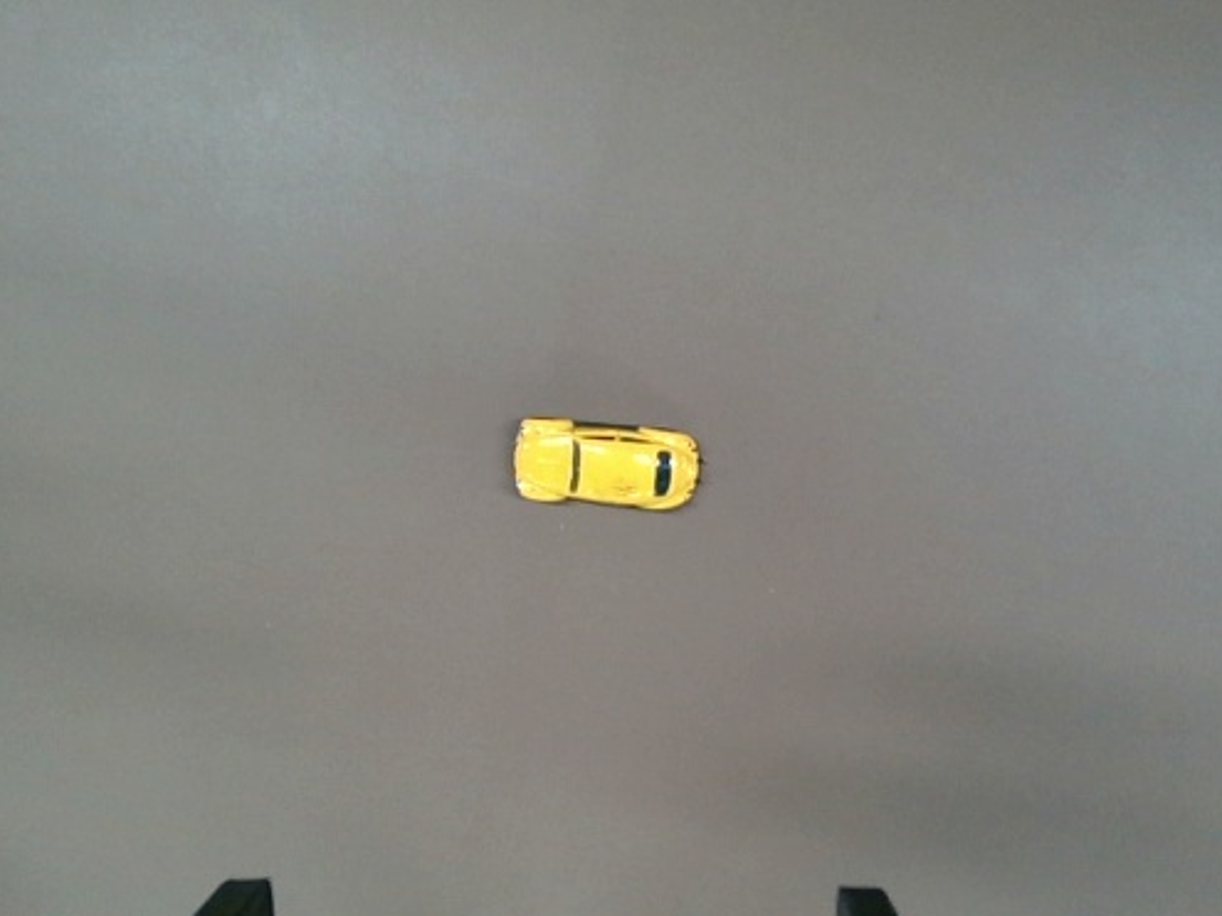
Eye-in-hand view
Input: In this image, is the car @ 566,458 narrower than 0.02 metres?
Output: no
Input: how long is the car @ 566,458 actually, not in the image
(in m) Tell me briefly.
Output: The estimate for the length of the car @ 566,458 is 0.106 metres.
Input: From where this photo was taken, how far away is the car @ 566,458 in m? Tell me briefly.
Output: From where the picture was taken, the car @ 566,458 is about 0.545 metres away.
